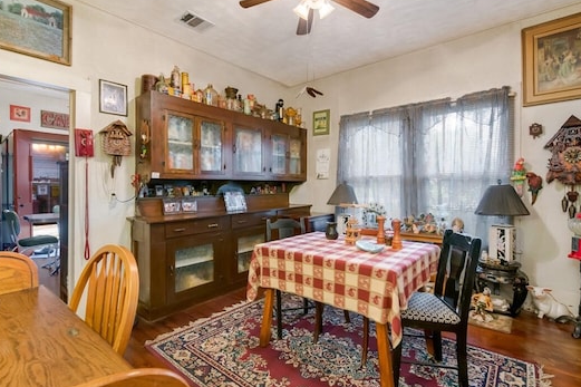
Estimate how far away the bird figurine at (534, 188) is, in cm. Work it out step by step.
Edge pixels: (528, 171), (533, 204)
Physical size ≈ 32.5 cm
Apparent size = √((533 − 528)² + (204 − 171)²) = 33 px
Focal length ≈ 290 px
Distance = focal length × physical size ÷ apparent size = 290 × 32.5 ÷ 33 = 285.6 cm
